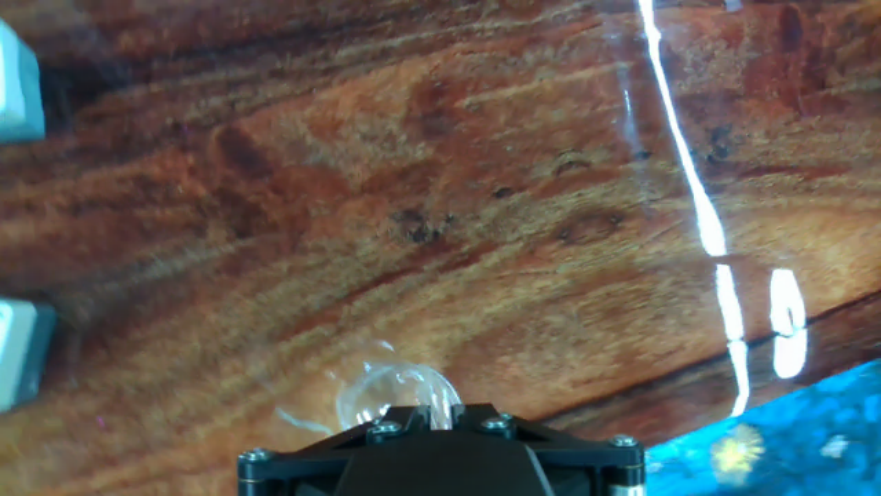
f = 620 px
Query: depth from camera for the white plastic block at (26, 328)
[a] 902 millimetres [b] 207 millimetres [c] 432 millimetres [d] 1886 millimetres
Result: c
